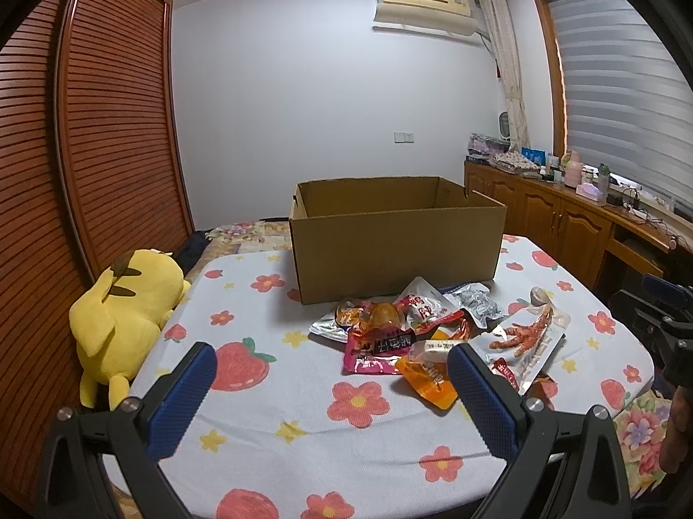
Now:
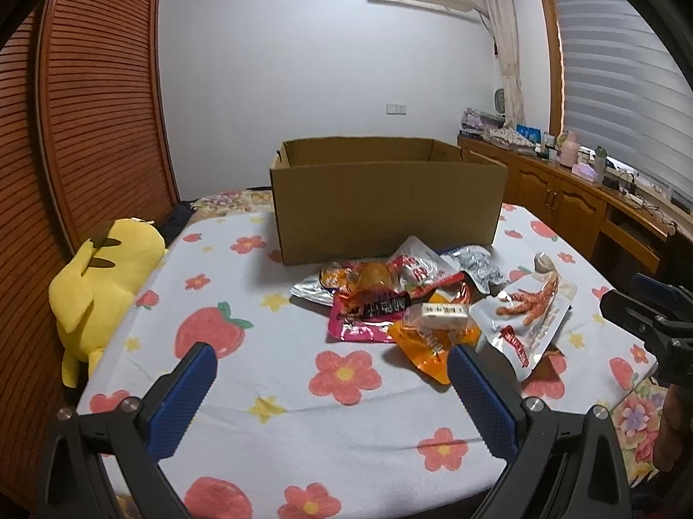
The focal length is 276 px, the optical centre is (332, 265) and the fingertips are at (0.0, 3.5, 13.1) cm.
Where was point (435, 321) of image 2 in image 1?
[436, 356]
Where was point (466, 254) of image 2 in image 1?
[466, 292]
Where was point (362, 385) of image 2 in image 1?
[373, 411]
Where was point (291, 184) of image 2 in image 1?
[309, 233]
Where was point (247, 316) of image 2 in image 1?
[271, 351]
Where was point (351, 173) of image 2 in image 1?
[363, 223]
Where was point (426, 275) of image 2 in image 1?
[430, 313]
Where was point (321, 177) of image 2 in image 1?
[336, 228]
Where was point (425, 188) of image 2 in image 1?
[430, 233]
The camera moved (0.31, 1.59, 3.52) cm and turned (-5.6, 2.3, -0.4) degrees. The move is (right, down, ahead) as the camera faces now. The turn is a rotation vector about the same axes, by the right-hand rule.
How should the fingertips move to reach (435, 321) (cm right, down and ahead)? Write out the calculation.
Same point in image 1: (436, 356)
Lens distortion: too large to triangulate
Depth ≈ 20.1 cm
Right of the camera ≈ 8.0 cm
Down from the camera ≈ 4.4 cm
Offset = (right, down, depth) - fingertips = (8.0, 4.4, 20.1) - (0.0, 3.5, 13.1) = (8.0, 0.9, 7.0) cm
Between the fingers? no
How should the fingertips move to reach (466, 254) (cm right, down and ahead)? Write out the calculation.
Same point in image 1: (466, 292)
Lens distortion: too large to triangulate
Depth ≈ 28.1 cm
Right of the camera ≈ 14.8 cm
Down from the camera ≈ -1.2 cm
Offset = (right, down, depth) - fingertips = (14.8, -1.2, 28.1) - (0.0, 3.5, 13.1) = (14.8, -4.7, 15.0) cm
Between the fingers? no
